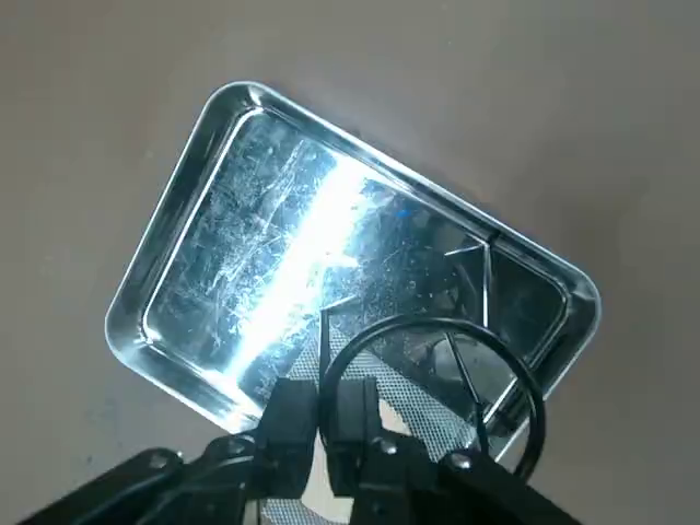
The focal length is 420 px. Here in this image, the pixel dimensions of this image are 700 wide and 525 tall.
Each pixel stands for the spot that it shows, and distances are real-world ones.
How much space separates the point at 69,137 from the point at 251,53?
141 millimetres

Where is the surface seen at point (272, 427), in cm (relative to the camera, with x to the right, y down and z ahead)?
(-2.2, 4.3, 11.3)

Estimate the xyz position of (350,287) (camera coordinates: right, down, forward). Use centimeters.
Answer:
(-0.2, 1.3, 27.6)

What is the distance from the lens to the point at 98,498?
8.2 cm

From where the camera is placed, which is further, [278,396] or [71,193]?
[71,193]

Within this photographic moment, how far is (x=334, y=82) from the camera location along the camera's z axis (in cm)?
25.9

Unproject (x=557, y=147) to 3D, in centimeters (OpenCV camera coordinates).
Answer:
(11.9, -7.0, 24.6)

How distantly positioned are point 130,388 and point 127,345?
43mm

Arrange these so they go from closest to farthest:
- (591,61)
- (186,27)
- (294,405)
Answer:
(294,405) < (591,61) < (186,27)

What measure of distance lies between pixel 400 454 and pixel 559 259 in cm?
17.5

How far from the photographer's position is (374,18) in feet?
0.820

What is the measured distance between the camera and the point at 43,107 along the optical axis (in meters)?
0.288

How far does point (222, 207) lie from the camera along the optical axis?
0.917 ft

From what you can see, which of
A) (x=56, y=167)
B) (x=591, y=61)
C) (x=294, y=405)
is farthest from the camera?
(x=56, y=167)

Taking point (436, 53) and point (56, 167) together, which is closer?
point (436, 53)

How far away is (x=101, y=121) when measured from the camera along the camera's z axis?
28.4cm

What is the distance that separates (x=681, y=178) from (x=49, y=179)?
15.96 inches

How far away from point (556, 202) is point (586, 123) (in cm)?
4.8

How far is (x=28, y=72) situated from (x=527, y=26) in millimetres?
324

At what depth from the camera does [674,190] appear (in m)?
0.241

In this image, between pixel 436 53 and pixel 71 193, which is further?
pixel 71 193

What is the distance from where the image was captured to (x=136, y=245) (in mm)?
293

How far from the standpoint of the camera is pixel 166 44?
0.270 meters
